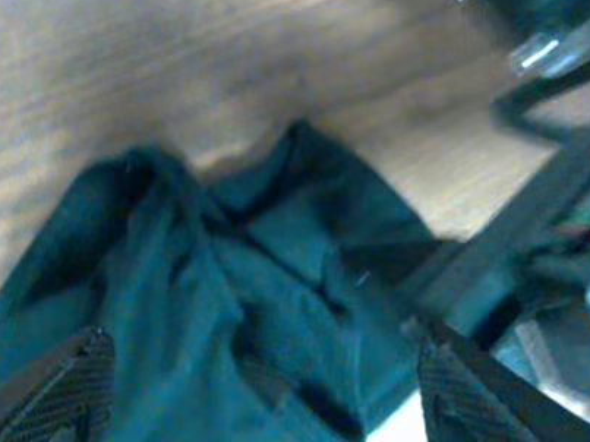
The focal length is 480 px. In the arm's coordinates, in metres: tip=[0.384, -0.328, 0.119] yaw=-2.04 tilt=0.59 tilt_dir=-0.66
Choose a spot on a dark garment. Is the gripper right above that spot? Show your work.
Dark garment: at (265, 354)
Spot straight below the gripper: (220, 285)
Offset right in the image ≈ 0.022 m
Offset up in the image ≈ -0.032 m
Image right, in the arm's axes = (cos(yaw), sin(yaw)) = (cos(-2.04), sin(-2.04)) = (-0.452, -0.892)
Image up, in the arm's axes = (-sin(yaw), cos(yaw)) = (0.892, -0.452)
Move = offset right × image right + offset up × image up = 0.022 × (-0.452, -0.892) + (-0.032) × (0.892, -0.452) = (-0.038, -0.005) m
Target = tip + move = (0.384, -0.328) + (-0.038, -0.005) = (0.346, -0.333) m
Length of the move = √((-0.038)² + (-0.005)²) = 0.038 m
Lined up (within 0.02 m)? 0.038 ≥ 0.02, so no
